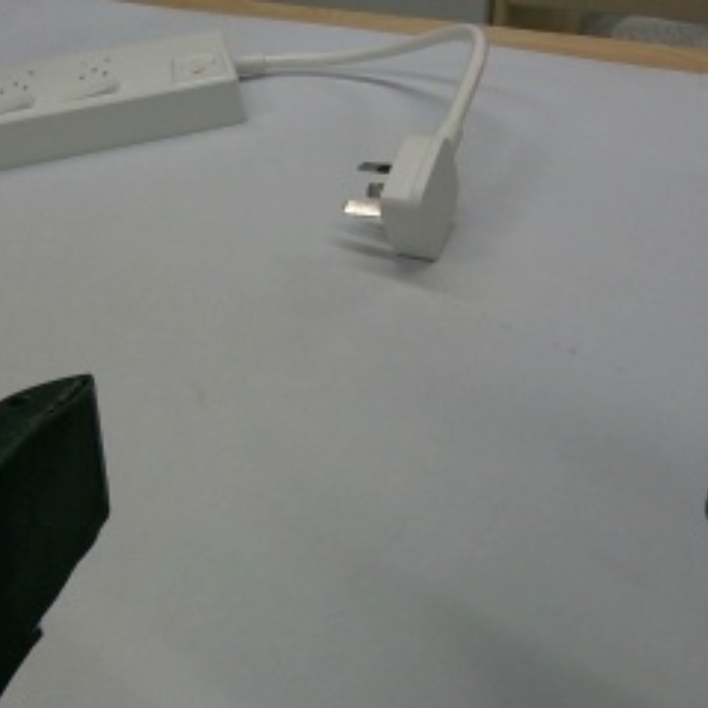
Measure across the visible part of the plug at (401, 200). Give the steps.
Actual span ≈ 3.8 cm
Edges: (392, 244), (416, 137)
Apparent span = √((416 − 392)² + (244 − 137)²) = 110 px
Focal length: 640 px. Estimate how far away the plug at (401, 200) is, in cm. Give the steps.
Distance from the camera = focal length × actual span / apparent span = 640 × 3.8 / 110 = 22.1 cm
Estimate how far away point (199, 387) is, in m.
0.204
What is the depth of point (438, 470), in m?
0.172
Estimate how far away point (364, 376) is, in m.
0.200
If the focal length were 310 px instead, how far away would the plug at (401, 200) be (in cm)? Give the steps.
Distance from the camera = focal length × actual span / apparent span = 310 × 3.8 / 110 = 10.7 cm
